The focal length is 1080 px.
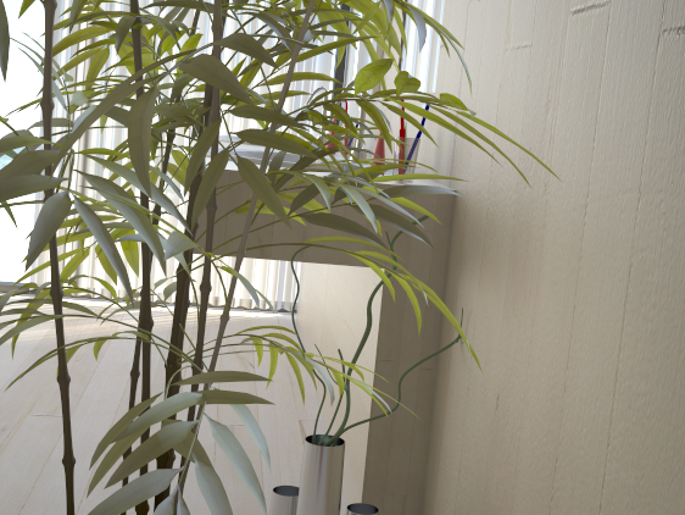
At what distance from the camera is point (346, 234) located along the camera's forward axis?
223cm

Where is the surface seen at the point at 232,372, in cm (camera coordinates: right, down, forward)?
(-10, 10, 99)

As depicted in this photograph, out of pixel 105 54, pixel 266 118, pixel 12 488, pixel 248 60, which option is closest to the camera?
pixel 266 118

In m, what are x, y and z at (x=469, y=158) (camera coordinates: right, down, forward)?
(0.25, -0.20, 2.14)

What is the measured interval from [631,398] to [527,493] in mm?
420

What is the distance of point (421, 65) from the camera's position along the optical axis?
111 inches

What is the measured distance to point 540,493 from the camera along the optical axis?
4.97 ft

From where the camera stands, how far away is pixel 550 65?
1628 millimetres

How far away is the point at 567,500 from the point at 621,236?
1.20ft

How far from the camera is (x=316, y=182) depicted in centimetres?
97

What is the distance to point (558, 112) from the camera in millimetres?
1565

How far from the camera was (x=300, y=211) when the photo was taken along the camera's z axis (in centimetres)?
222

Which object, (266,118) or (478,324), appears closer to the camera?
(266,118)

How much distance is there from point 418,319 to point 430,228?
3.39 ft

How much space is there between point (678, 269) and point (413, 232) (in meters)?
0.28

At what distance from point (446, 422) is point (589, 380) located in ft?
2.73

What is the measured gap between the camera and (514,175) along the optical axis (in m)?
1.78

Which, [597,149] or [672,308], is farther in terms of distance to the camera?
[597,149]

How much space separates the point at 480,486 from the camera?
6.07ft

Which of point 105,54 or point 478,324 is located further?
point 478,324

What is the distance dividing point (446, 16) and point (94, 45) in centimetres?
153

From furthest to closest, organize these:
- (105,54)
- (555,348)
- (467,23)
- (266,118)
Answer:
(467,23) > (555,348) > (105,54) > (266,118)

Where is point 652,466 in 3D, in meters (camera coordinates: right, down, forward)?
(0.33, 0.22, 1.13)
